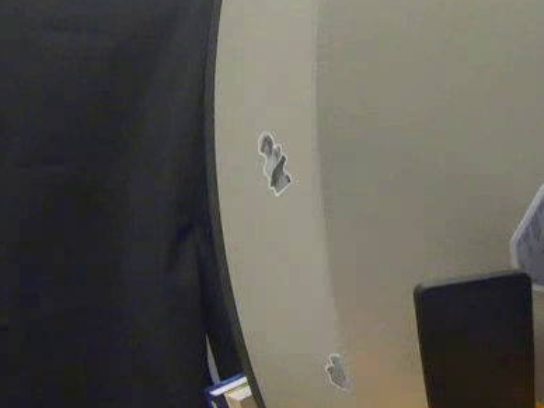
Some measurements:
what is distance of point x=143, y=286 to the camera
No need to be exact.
~132cm
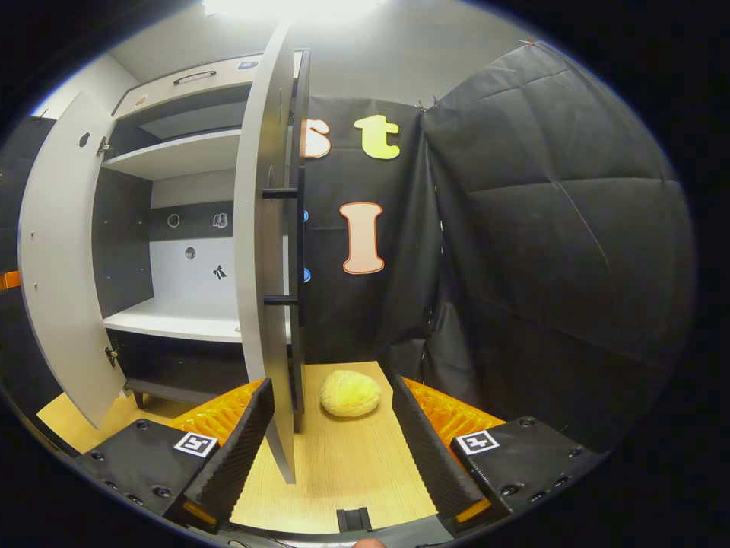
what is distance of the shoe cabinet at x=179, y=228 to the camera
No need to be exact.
~54cm
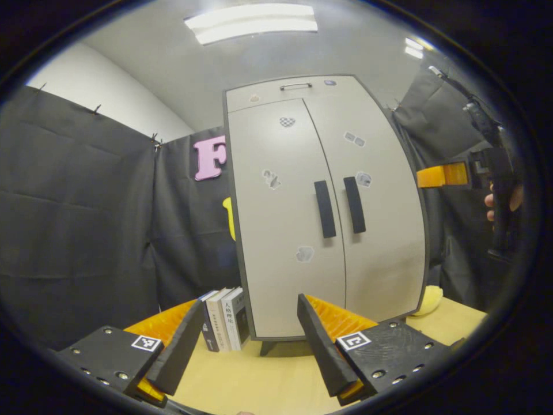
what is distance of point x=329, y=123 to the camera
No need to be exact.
~47cm
